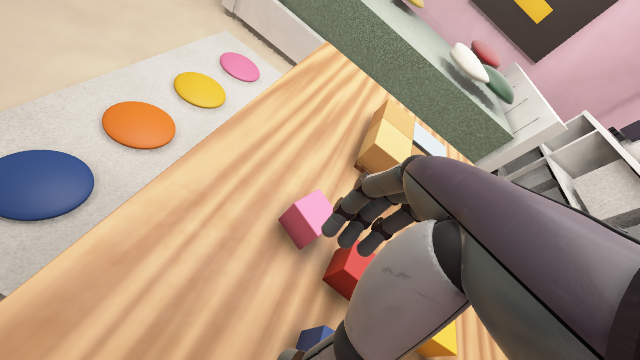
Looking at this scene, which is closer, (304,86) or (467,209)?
(467,209)

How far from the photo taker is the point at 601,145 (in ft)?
6.187

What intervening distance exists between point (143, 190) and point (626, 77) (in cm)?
439.4

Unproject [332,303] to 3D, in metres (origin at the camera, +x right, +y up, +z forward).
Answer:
(0.017, -0.170, 0.351)

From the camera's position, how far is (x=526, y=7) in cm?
260.5

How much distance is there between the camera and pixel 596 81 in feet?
9.288

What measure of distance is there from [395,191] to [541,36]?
3777mm

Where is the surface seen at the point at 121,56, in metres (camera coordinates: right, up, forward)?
(-1.025, 0.638, 1.318)

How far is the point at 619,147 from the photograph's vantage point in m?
1.639

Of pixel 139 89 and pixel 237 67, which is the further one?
pixel 237 67

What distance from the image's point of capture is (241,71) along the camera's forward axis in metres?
1.683

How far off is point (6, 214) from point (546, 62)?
4308 millimetres

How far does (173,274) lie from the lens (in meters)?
0.273

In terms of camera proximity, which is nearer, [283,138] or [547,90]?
[283,138]

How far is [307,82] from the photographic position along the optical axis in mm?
623

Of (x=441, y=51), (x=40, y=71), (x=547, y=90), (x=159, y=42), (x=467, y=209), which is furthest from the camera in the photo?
(x=547, y=90)

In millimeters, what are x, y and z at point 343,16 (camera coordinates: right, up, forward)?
(170, 1182, 1846)

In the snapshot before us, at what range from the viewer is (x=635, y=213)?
4.730 ft

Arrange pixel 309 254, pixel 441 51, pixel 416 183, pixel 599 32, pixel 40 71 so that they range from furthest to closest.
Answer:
pixel 599 32 → pixel 441 51 → pixel 40 71 → pixel 309 254 → pixel 416 183

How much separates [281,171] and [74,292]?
278 mm

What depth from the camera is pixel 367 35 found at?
1873 millimetres

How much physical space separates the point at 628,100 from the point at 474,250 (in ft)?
14.710

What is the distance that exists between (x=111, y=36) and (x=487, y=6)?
3.352 meters
